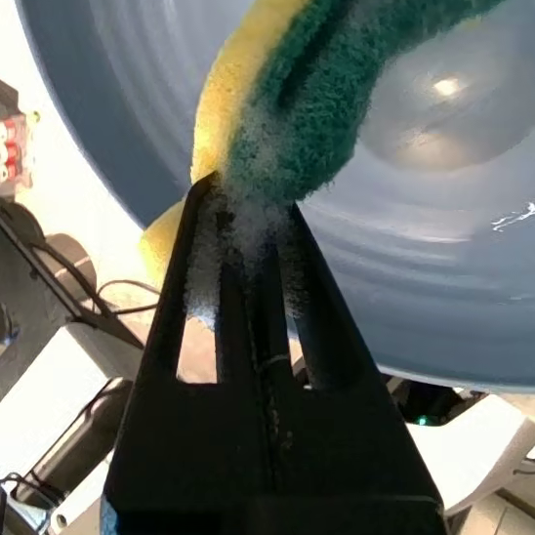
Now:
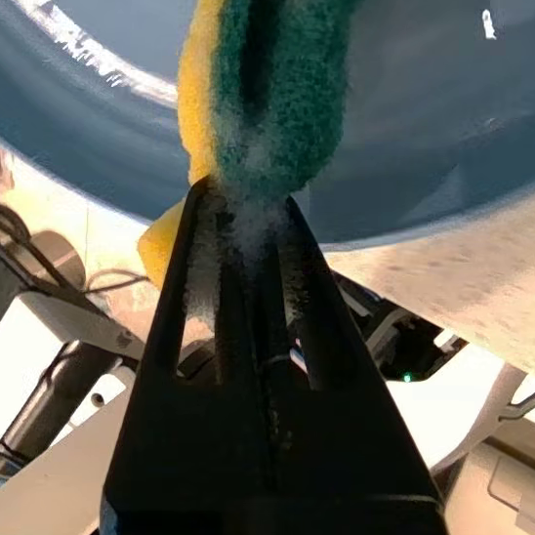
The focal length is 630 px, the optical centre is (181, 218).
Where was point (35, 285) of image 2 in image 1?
[82, 316]
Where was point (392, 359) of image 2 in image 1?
[406, 401]
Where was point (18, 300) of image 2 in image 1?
[64, 330]
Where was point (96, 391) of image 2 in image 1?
hidden
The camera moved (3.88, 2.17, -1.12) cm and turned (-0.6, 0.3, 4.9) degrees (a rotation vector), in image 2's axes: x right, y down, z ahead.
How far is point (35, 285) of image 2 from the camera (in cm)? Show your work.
Same point in image 1: (82, 316)
Lens distortion: small
With the camera's turn undone = (82, 316) rotated by (0.6, -0.3, -4.9) degrees = (87, 318)
Disparity in x = 87 − 35 = 52 px
Pixels from centre = 87 − 181 = -94 px
Depth = (focal length × move right − pixels from centre × move ahead) ÷ disparity = (630 × 3.88 − (-94) × (-1.12)) ÷ 52 = (2444.4 − 105.28) ÷ 52 = 2339.12 ÷ 52 = 45.0 cm
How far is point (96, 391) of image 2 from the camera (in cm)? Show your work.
Same point in image 1: hidden, so can't triangulate
Estimated depth ≈ 43.6 cm
